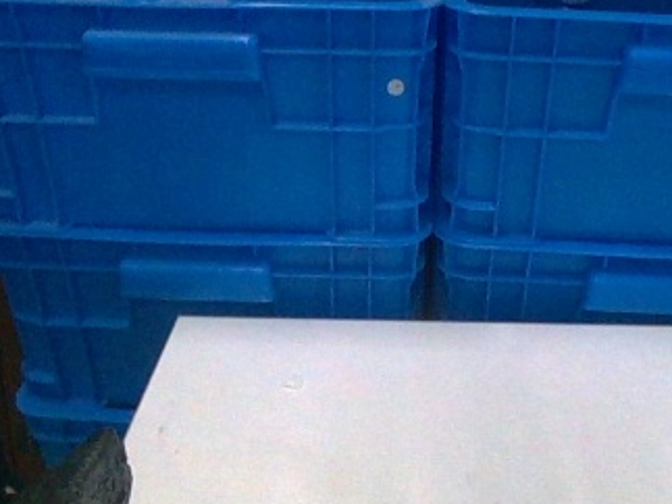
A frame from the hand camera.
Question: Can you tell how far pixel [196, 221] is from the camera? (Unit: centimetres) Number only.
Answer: 57.4

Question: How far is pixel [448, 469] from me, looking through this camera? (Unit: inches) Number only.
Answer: 17.9

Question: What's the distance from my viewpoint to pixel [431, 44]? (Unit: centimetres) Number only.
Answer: 51.3

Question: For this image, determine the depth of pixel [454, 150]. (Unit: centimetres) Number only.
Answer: 55.0

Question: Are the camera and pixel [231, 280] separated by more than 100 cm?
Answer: no

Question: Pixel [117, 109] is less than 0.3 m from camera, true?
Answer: no

